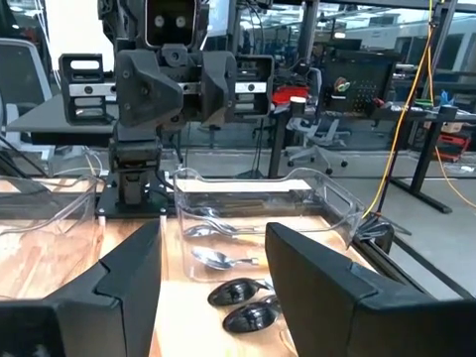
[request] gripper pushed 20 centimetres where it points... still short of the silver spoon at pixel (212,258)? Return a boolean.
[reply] True
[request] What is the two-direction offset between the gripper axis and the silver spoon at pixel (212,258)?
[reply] 1.9 centimetres to the right, then 21.1 centimetres down
